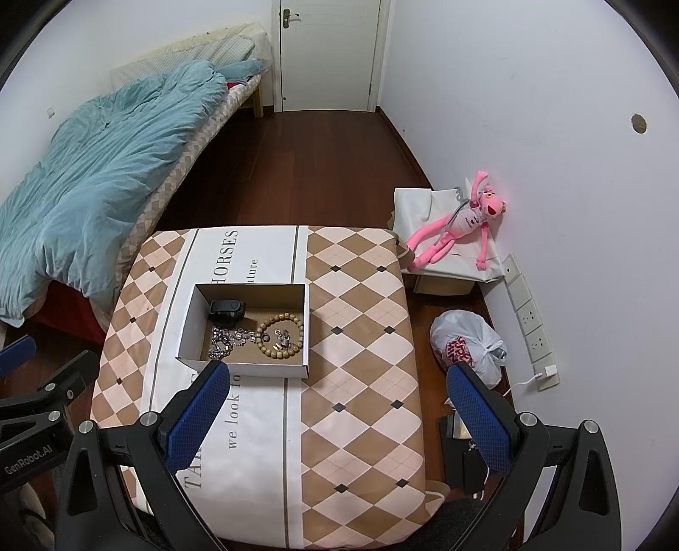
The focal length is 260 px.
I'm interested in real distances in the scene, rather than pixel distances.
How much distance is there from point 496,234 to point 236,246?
811 millimetres

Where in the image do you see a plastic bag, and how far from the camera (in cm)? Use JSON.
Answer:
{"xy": [467, 348], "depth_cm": 64.9}

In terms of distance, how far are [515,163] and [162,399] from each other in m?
1.043

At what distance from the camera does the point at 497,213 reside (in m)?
0.695

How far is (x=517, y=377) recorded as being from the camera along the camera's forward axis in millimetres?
664

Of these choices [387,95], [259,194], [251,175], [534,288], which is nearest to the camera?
[534,288]

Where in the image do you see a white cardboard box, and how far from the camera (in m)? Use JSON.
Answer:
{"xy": [189, 322], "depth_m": 0.332}

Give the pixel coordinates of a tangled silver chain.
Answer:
(227, 340)

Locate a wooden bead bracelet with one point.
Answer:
(281, 336)

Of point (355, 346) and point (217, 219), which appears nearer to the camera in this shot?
point (355, 346)

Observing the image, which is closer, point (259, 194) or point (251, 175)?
point (259, 194)

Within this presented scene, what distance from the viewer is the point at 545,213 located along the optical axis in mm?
528

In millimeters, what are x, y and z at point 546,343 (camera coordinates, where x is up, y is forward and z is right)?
(-155, 548, 583)

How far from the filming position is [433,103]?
40.76 inches

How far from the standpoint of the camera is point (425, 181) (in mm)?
1311

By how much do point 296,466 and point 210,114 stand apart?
128.3 centimetres

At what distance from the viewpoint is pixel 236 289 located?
14.42 inches

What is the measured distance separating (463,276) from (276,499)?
802 mm

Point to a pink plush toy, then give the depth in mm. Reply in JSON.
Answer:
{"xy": [463, 225], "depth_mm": 806}

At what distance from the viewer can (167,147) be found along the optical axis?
59.2 centimetres

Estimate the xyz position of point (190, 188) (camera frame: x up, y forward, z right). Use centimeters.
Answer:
(59.2, 128.6, -86.6)

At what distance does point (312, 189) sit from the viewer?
1295 mm
